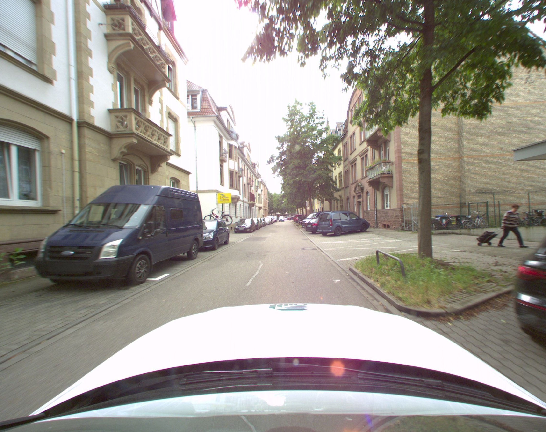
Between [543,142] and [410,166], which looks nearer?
[543,142]

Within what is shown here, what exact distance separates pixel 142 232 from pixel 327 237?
1315 cm

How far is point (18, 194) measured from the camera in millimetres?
6408

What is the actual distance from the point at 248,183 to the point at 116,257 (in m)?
37.9

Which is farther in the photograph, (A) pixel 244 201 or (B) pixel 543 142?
(A) pixel 244 201

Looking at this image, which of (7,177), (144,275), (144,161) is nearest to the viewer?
(144,275)

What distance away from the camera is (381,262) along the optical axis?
6337mm

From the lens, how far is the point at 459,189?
1624 cm

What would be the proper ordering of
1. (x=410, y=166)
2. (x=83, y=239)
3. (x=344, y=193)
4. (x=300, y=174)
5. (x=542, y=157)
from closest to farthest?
(x=83, y=239) → (x=542, y=157) → (x=410, y=166) → (x=300, y=174) → (x=344, y=193)

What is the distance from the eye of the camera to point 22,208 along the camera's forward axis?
20.3ft

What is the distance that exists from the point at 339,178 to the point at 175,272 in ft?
105

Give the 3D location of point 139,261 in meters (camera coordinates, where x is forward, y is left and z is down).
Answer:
(5.69, 3.13, 1.05)

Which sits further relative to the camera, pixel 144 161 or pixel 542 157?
pixel 144 161

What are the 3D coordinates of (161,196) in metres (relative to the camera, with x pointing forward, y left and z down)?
(6.91, 3.20, -0.56)

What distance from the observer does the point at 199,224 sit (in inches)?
378

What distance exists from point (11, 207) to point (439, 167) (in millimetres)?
21353

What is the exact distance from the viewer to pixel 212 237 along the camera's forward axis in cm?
1130

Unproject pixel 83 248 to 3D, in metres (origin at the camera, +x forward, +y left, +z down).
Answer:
(5.11, 3.94, 0.67)

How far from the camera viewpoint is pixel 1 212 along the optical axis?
19.0 feet

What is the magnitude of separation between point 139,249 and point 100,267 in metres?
0.84

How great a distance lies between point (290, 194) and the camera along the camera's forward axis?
41369 mm

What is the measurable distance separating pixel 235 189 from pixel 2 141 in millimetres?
23422

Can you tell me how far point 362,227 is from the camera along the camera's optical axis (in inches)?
716
